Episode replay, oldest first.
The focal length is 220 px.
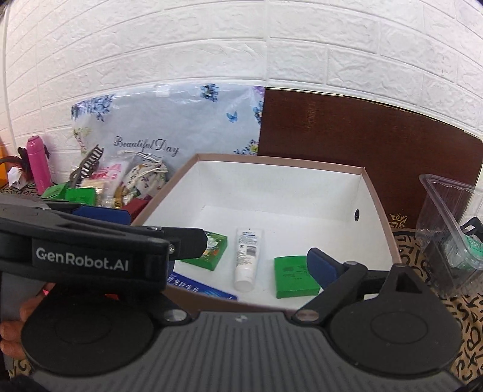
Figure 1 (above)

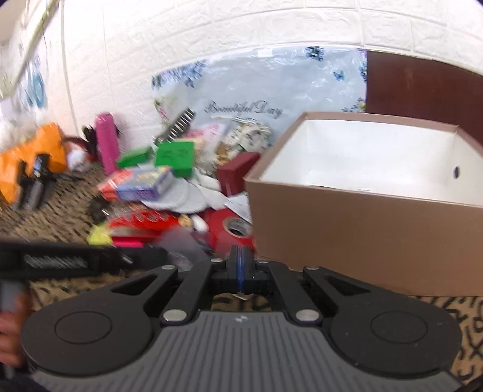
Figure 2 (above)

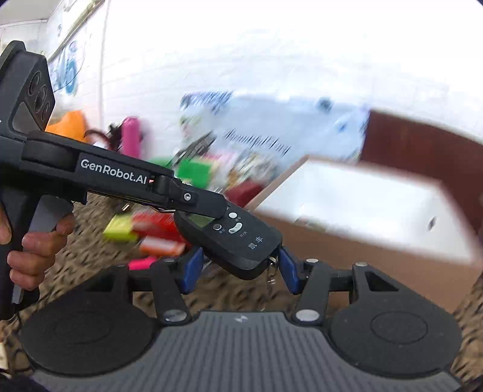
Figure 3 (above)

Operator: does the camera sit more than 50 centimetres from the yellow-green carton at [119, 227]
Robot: no
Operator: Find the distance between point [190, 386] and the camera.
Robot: about 3.3 centimetres
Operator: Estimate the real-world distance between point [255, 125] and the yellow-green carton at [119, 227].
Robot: about 35.6 centimetres
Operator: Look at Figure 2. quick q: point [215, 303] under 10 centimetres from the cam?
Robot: no
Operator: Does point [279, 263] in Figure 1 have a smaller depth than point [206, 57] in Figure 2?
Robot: yes
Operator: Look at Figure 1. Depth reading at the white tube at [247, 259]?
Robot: about 30.7 centimetres
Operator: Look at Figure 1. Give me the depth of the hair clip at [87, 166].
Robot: about 37.6 centimetres
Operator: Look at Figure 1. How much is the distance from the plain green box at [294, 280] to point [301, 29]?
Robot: about 38.1 centimetres
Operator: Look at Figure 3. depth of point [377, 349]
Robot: about 3.9 centimetres
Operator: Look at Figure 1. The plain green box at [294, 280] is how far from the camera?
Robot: about 28.0 centimetres
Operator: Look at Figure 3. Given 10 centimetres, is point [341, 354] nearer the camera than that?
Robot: yes
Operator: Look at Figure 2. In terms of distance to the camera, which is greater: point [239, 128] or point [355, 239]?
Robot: point [239, 128]
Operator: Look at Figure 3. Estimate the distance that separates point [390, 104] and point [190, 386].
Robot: about 50.3 centimetres
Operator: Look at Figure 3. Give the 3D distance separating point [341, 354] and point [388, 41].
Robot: about 52.2 centimetres
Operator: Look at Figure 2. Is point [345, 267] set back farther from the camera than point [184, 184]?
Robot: no
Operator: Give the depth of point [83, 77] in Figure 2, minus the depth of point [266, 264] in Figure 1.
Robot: 24.3 centimetres
